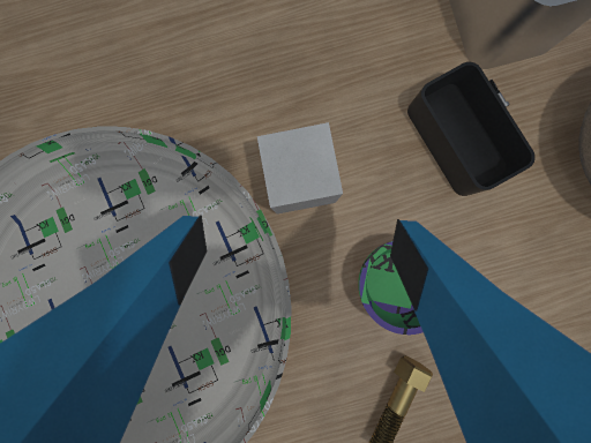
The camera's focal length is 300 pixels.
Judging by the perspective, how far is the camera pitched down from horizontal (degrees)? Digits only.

86

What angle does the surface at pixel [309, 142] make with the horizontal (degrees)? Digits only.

0

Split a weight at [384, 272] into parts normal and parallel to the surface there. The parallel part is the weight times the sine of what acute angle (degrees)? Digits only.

0

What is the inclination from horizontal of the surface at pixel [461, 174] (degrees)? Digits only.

89

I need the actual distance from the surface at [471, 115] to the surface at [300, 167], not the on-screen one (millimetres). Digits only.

127

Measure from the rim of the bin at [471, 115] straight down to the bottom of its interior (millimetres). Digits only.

22

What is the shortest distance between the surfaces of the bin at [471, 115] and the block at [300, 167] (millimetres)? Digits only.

60

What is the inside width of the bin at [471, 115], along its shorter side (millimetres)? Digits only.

36

